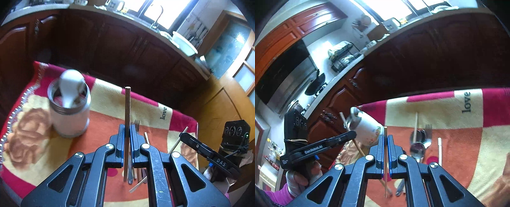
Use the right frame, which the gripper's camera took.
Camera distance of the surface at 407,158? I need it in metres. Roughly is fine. Approximately 0.08 metres.
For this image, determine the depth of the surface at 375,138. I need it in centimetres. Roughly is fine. Estimated at 33 centimetres.
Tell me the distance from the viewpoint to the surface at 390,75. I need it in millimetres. 1131 millimetres, roughly.
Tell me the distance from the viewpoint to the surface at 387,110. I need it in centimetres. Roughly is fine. Looks like 39 centimetres.
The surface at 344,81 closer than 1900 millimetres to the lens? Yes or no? yes
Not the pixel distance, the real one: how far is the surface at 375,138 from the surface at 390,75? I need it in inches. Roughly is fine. That's roughly 38 inches.
